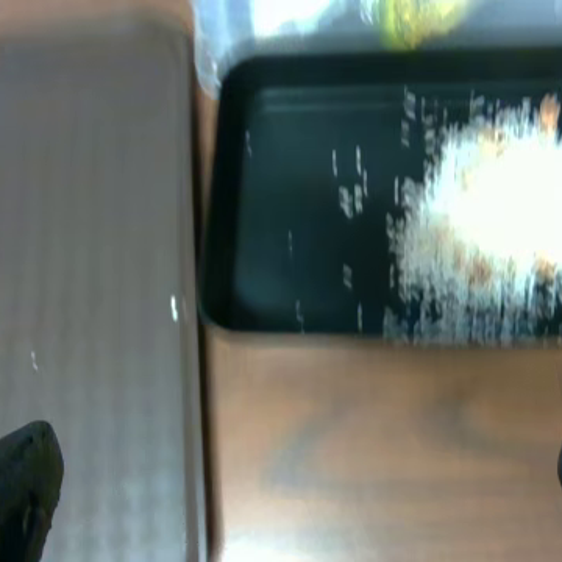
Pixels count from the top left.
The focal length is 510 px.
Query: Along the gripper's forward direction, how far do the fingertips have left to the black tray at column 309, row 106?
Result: It's 0.298 metres.
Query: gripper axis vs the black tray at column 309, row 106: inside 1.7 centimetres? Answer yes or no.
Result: No
